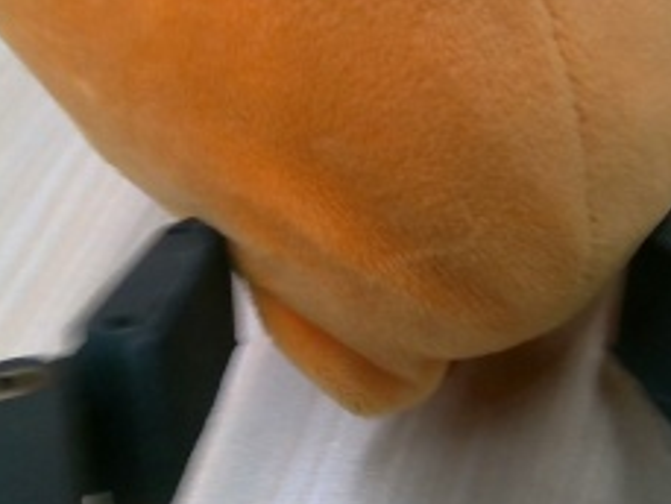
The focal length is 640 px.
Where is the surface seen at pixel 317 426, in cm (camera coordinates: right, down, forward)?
(-0.3, 3.5, 12.9)

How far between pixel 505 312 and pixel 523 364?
49 millimetres

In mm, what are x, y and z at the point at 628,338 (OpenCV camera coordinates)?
(42, 12, 88)

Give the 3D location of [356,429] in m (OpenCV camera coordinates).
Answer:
(0.004, 0.034, 0.125)

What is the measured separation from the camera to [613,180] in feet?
0.212

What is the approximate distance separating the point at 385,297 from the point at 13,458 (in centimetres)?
3.9

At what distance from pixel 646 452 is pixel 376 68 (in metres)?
0.080

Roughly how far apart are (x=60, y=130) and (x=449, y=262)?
0.203 metres

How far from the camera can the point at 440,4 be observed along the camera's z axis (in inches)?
2.22

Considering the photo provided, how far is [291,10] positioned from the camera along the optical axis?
0.199ft

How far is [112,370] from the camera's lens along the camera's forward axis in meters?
0.067

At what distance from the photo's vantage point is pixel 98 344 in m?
0.067

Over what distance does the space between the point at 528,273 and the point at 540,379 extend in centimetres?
5.3

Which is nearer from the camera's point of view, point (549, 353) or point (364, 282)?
point (364, 282)

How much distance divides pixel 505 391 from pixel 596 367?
1.7cm

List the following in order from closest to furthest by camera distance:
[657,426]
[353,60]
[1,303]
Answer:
[353,60]
[657,426]
[1,303]

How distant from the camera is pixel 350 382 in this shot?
89mm

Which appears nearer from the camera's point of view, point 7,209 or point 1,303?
point 1,303

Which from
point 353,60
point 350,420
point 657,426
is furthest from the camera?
point 350,420

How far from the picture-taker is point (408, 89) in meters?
0.060

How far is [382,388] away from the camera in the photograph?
9.0 cm

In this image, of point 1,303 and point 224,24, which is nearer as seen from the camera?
point 224,24

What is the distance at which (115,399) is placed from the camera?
0.068 m
